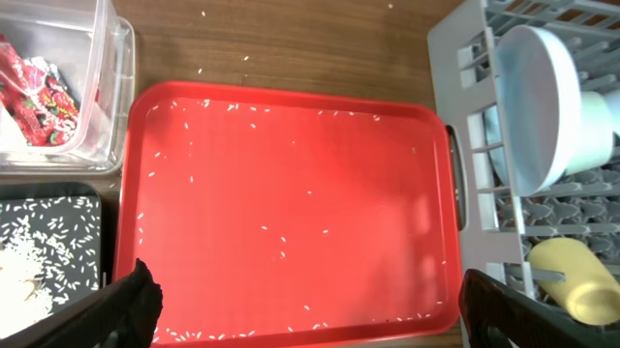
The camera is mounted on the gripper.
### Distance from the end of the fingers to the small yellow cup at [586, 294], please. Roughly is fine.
Around 0.43 meters to the small yellow cup at [586, 294].

